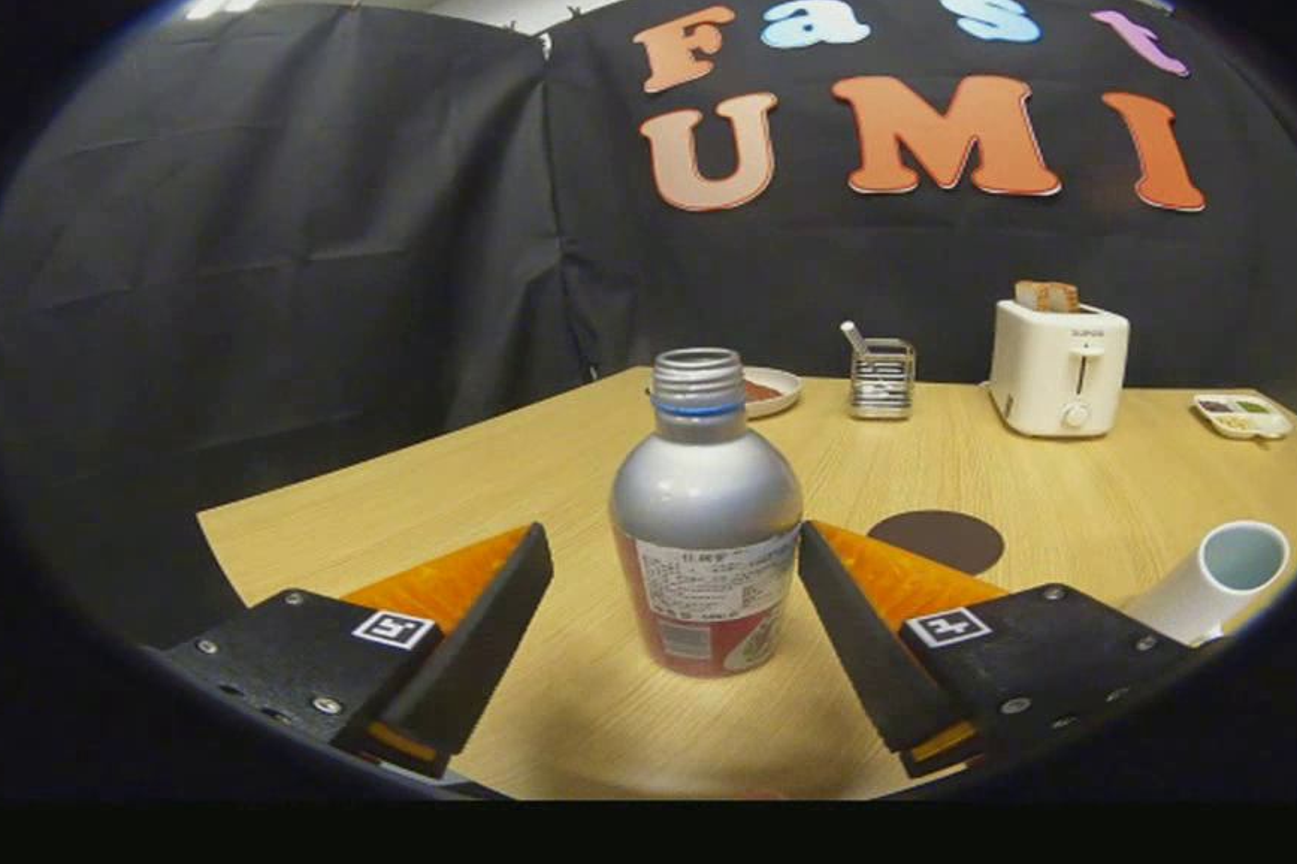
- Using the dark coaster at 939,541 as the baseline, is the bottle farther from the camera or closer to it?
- closer
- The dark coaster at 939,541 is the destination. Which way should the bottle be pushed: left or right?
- right
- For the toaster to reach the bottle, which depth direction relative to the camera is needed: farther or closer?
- closer
